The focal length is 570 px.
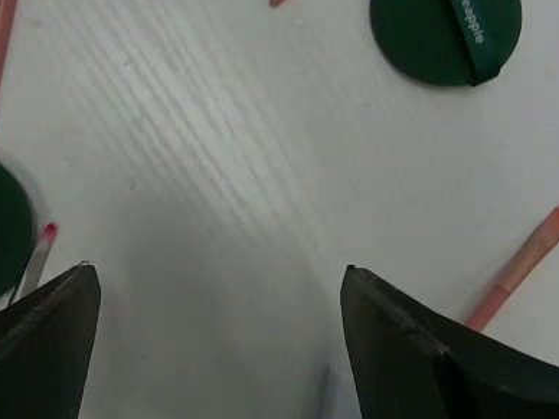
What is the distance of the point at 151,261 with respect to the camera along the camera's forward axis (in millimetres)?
178

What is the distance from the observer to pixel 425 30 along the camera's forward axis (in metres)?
0.191

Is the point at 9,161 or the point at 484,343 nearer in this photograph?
the point at 484,343

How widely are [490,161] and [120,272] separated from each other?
0.422ft

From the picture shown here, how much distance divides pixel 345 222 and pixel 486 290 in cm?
5.4

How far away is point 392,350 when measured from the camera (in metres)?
0.107

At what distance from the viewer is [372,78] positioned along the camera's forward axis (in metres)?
0.192

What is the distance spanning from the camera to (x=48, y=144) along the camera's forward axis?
173 millimetres

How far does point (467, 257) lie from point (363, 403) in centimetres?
8.6

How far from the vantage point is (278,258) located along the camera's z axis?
18.6 cm

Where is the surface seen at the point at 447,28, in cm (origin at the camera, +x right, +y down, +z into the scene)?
(5.4, -5.9, 19.1)

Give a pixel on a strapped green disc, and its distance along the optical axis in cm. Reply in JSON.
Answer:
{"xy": [445, 5], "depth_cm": 19.0}

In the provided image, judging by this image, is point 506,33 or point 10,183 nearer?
point 10,183

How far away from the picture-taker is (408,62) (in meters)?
0.191

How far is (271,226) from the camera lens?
18.6cm

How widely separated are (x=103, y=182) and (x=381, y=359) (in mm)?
104

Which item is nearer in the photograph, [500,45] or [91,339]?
[91,339]

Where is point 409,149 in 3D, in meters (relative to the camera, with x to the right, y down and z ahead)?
(0.043, -0.020, 0.194)
